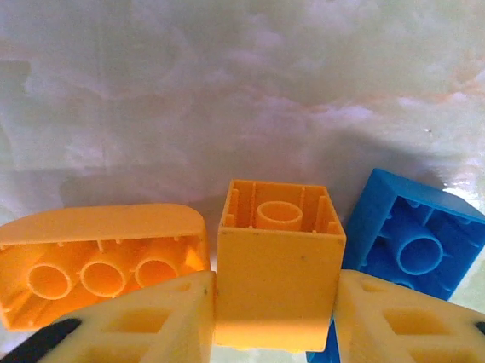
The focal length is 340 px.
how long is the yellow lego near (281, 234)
approx. 2in

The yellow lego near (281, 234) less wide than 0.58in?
no

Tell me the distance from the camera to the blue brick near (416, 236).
approx. 4in

